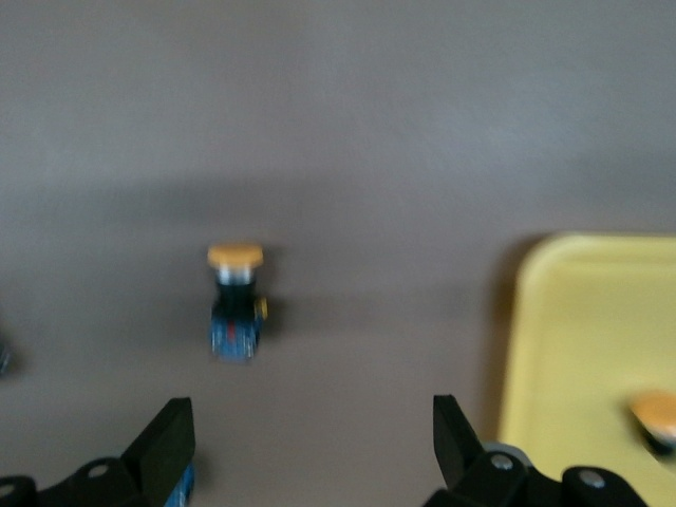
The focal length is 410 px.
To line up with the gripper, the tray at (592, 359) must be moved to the left in this image.
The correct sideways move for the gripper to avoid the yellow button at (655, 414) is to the left.
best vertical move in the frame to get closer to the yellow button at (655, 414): down
